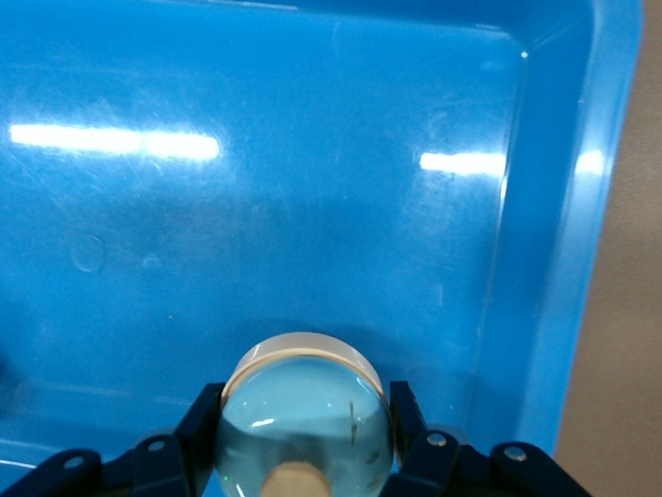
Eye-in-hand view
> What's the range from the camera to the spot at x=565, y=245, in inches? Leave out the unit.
5.3
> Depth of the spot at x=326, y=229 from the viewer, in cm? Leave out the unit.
17.0
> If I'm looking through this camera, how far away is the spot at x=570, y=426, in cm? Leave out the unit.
17.4
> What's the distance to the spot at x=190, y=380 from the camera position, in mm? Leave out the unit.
186
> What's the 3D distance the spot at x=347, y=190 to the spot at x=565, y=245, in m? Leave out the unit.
0.081
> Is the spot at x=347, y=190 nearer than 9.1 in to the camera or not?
Yes.
